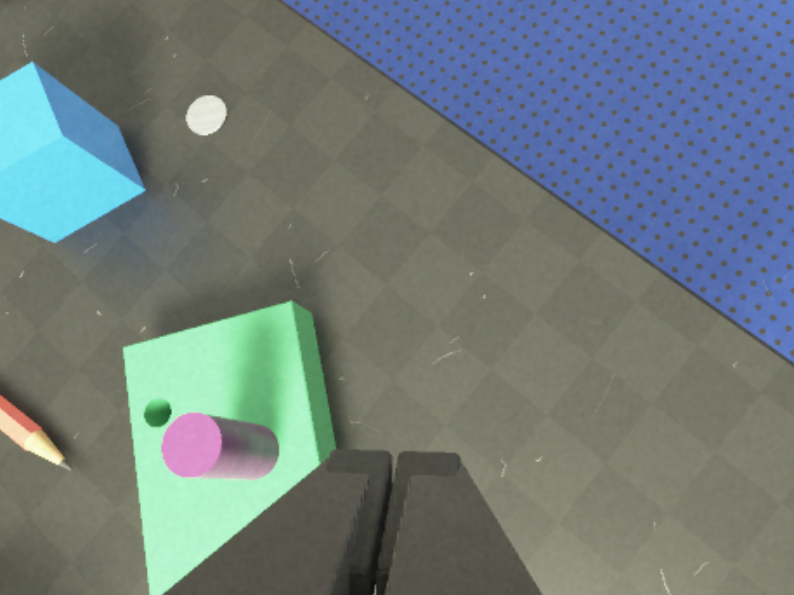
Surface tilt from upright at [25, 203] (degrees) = 0
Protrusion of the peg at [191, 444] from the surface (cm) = 5
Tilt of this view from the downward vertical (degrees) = 20
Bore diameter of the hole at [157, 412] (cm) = 1
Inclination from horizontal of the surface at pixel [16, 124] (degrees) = 0
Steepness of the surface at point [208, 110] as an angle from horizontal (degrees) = 0
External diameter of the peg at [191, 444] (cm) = 2
